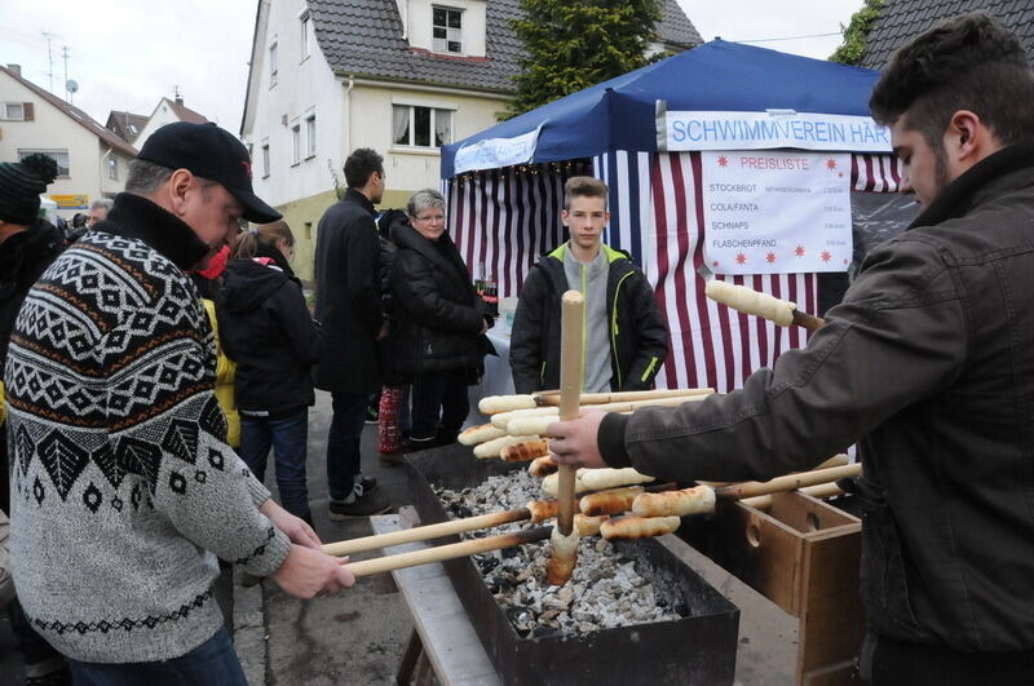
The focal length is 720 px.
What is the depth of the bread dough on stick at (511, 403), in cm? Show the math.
Edge pixels: (478, 407), (534, 398)
True size ~ 16.5 cm
Size in the image = sqrt((534 - 478)**2 + (407 - 398)**2) = 57 px
Distance = focal length * true size / size in the image = 720 * 16.5 / 57 = 208.4 cm
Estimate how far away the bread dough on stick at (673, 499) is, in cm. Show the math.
Edge pixels: (631, 509), (716, 497)
True size ~ 22.9 cm
Size in the image = sqrt((716 - 631)**2 + (509 - 497)**2) = 86 px
Distance = focal length * true size / size in the image = 720 * 22.9 / 86 = 191.7 cm
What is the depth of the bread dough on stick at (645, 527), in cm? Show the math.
Edge pixels: (599, 528), (680, 525)
True size ~ 21.9 cm
Size in the image = sqrt((680 - 599)**2 + (528 - 525)**2) = 81 px
Distance = focal length * true size / size in the image = 720 * 21.9 / 81 = 194.7 cm
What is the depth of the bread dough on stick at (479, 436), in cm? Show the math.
Edge pixels: (459, 442), (501, 429)
True size ~ 13.5 cm
Size in the image = sqrt((501 - 459)**2 + (442 - 429)**2) = 44 px
Distance = focal length * true size / size in the image = 720 * 13.5 / 44 = 220.9 cm
